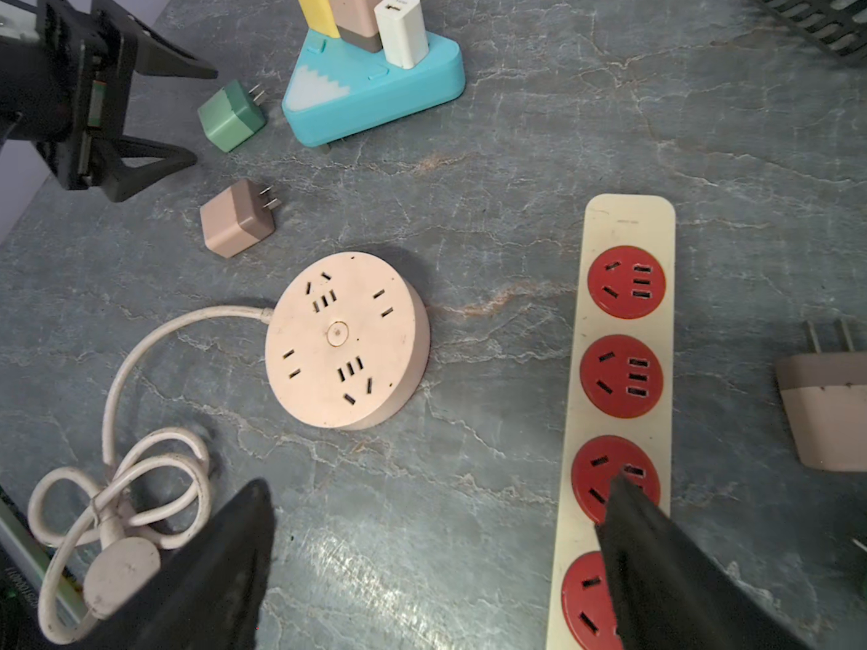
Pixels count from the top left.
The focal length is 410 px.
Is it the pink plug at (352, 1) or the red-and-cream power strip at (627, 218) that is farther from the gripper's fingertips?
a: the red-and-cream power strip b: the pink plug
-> b: the pink plug
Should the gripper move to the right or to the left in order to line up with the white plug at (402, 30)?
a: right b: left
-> b: left
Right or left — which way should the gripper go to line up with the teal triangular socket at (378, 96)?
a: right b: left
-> b: left
